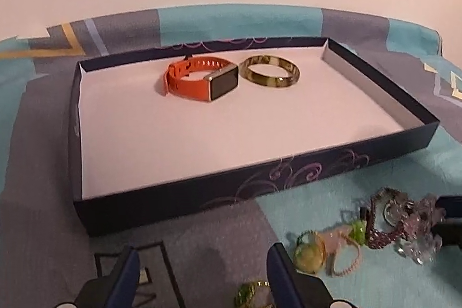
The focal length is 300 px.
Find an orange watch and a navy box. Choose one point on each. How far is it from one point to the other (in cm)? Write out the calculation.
Orange watch: at (223, 79), depth ≈ 25.7 cm
Navy box: at (148, 157), depth ≈ 21.1 cm
Offset across the image ≈ 9.1 cm
Depth offset = 25.7 - 21.1 = 4.6 cm
Total distance = sqrt(offset across the image^2 + depth offset^2) = sqrt(9.1^2 + 4.6^2) = 10.2 cm
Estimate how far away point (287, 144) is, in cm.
22.5
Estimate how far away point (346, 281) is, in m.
0.147
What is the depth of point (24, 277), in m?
0.143
